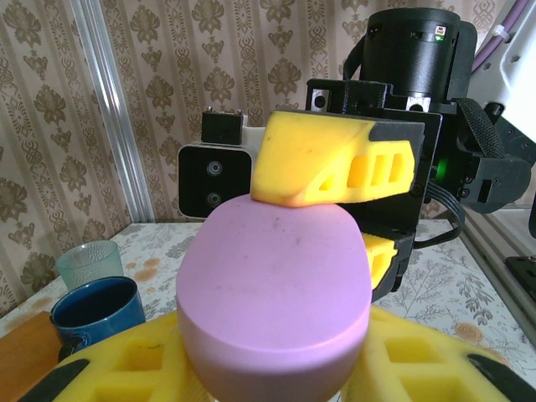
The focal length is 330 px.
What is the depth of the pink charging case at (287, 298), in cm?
6.0
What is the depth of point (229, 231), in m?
0.073
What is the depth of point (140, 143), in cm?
77.6
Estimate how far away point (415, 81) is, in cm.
19.5
